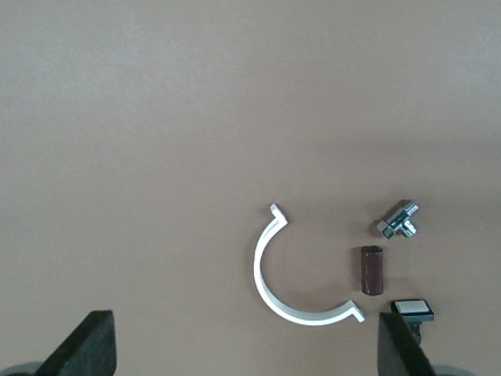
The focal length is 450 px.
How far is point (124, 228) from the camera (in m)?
0.604
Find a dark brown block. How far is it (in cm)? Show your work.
Position in the image: (369, 270)
Opposite edges: (371, 246), (371, 295)
Span in pixels = 295 - 246 = 49 px
True span ≈ 6.7 cm
Distance from the camera = focal length * true span / span in pixels = 450 * 6.7 / 49 = 61.5 cm
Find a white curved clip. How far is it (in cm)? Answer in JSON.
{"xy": [271, 300], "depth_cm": 60.4}
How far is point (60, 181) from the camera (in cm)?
59.3
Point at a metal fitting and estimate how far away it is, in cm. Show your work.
Position in the image: (401, 222)
Opposite edges: (384, 237), (418, 207)
Span in pixels = sqrt((418 - 384)^2 + (237 - 207)^2) = 45 px
True span ≈ 5.9 cm
Distance from the camera = focal length * true span / span in pixels = 450 * 5.9 / 45 = 59.0 cm
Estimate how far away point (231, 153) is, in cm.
59.1
